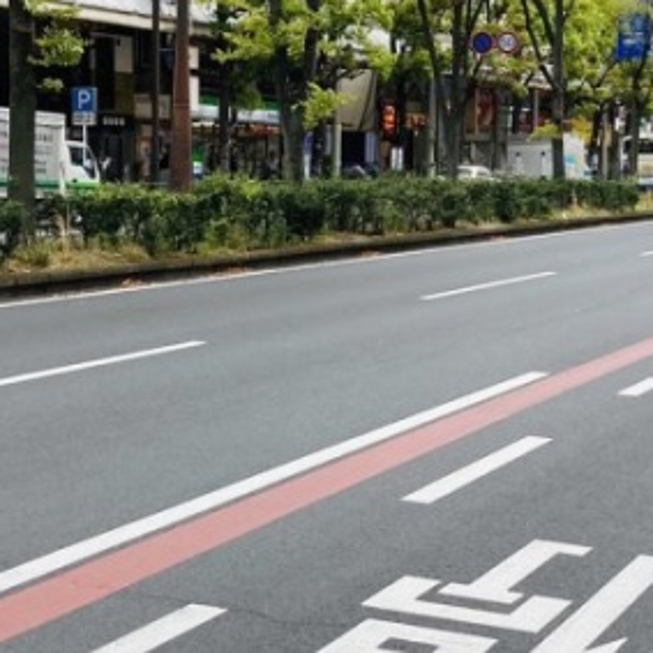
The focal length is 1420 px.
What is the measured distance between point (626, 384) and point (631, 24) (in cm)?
4135

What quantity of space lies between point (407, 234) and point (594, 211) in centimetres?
1325

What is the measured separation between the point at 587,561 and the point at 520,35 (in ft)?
147

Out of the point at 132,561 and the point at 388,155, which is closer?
the point at 132,561

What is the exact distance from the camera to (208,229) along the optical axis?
65.0 ft

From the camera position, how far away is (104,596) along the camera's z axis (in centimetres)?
521

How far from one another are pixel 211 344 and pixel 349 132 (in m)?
46.8

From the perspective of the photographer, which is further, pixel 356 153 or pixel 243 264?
pixel 356 153

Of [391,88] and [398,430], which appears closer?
[398,430]

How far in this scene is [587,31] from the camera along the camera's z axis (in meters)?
49.3

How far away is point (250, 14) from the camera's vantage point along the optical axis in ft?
114

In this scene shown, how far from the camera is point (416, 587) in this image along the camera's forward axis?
17.6 feet

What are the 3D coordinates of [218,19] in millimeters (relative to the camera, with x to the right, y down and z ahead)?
(-2970, -8428, 38722)

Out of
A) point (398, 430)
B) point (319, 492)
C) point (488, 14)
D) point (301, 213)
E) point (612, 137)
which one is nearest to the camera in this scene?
point (319, 492)

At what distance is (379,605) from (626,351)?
7.21 m

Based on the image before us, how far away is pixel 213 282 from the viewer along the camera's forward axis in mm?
17730

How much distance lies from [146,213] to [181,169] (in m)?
1.84

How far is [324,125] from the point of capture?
52442 mm

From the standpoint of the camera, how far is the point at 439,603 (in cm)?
520

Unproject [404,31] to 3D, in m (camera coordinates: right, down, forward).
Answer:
(2.36, -8.87, 42.17)

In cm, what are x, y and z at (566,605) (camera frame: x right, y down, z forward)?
(88, 102, 524)

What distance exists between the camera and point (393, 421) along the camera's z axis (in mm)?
8555

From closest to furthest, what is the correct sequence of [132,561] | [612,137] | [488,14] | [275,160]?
[132,561], [488,14], [275,160], [612,137]
